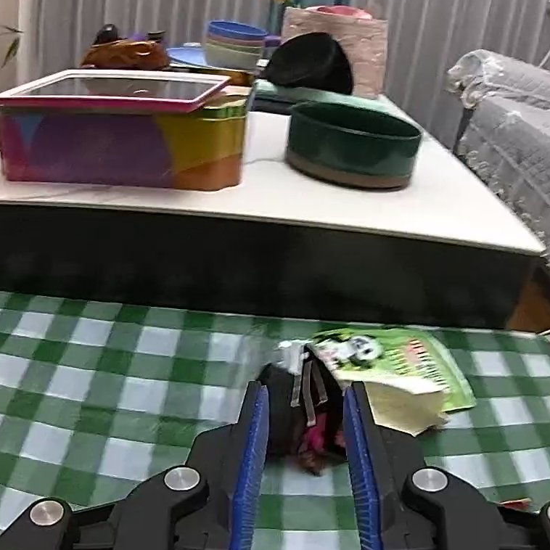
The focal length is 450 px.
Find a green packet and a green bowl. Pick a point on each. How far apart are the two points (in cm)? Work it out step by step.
Green packet: pixel (394, 352), depth ≈ 37.5 cm
Green bowl: pixel (362, 149), depth ≈ 40.6 cm
Gap in the image plane ≈ 18.7 cm
Depth gap = 40.6 − 37.5 = 3.1 cm
Straight-line distance = √(gap in the image plane² + depth gap²) = √(18.7² + 3.1²) = 19.0 cm
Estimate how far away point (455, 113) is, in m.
2.132
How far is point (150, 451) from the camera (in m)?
0.269
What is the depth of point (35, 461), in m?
0.239
